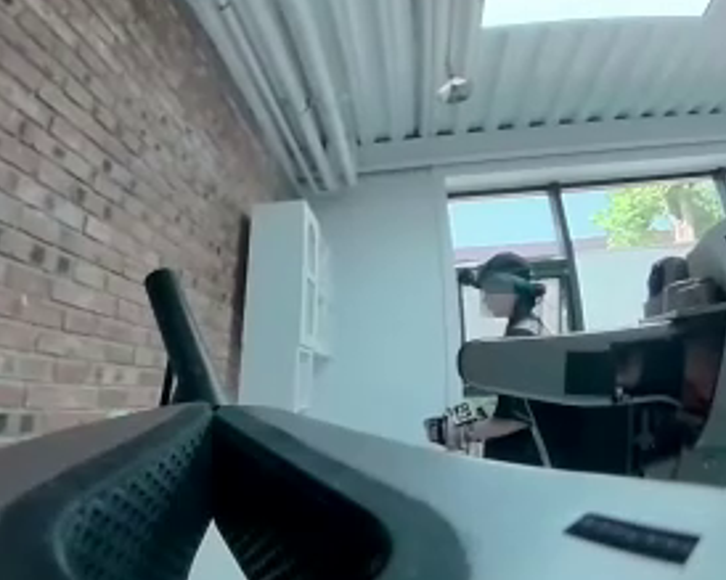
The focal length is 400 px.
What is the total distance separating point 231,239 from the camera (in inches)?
67.87

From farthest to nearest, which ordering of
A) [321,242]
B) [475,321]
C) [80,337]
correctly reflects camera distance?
1. [475,321]
2. [321,242]
3. [80,337]

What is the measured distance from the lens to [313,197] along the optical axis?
10.287ft

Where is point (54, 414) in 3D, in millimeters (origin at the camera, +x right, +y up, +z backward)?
(-628, -306, -689)

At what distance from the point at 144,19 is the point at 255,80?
0.857m

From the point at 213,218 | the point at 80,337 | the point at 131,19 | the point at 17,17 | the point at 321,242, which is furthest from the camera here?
the point at 321,242

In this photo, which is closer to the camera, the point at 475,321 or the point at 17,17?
the point at 17,17

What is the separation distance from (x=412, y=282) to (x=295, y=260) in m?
1.387

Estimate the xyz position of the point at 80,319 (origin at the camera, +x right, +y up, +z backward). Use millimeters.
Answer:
(-628, -93, -769)

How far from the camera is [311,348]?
1.867 m

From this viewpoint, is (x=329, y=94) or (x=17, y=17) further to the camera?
(x=329, y=94)

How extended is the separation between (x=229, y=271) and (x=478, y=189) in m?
2.381

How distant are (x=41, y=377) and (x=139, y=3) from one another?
3.742ft

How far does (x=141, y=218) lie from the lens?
1001mm

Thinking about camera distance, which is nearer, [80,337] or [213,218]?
[80,337]

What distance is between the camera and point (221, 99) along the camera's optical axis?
1.600 m

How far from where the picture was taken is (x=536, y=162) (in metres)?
3.149

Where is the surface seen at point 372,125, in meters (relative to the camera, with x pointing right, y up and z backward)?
(0.119, 1.216, -2.940)

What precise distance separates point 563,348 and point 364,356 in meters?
2.731

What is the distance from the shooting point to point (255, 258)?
1776mm

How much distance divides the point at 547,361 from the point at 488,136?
129.29 inches

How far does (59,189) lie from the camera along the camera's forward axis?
667mm

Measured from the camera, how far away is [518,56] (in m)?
2.354
